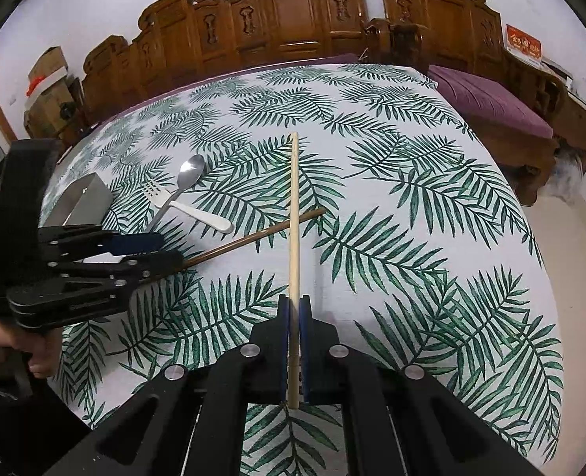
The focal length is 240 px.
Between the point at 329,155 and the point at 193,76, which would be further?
the point at 193,76

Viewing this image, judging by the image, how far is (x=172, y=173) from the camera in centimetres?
30.6

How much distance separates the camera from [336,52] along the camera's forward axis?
0.929 m

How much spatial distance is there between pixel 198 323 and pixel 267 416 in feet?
0.290

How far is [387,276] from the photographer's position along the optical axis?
0.560 ft

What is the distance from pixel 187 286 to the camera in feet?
0.636

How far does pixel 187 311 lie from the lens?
7.06 inches

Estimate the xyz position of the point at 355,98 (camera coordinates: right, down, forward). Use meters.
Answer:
(0.107, -0.243, 0.361)

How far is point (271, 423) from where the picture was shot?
0.122m

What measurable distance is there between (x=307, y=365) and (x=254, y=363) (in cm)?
1.8

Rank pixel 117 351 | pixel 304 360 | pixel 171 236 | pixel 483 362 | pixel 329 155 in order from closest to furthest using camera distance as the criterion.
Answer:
pixel 304 360 → pixel 483 362 → pixel 117 351 → pixel 171 236 → pixel 329 155

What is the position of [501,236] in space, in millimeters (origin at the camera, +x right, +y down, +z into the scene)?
(200, -3, 168)

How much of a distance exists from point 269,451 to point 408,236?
194 millimetres

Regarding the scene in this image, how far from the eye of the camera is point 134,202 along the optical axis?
0.287 metres

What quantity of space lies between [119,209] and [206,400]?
338 millimetres

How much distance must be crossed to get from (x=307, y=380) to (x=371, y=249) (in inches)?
5.30

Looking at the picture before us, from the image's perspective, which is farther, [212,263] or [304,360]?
[212,263]

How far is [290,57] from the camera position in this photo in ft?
3.221

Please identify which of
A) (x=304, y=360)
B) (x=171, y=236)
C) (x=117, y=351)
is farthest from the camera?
(x=171, y=236)

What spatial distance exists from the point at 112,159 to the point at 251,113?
348 mm

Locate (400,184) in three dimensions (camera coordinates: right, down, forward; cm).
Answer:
(10.8, -5.4, 22.4)

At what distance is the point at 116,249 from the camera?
0.561 ft

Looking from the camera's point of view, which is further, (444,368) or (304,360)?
(444,368)
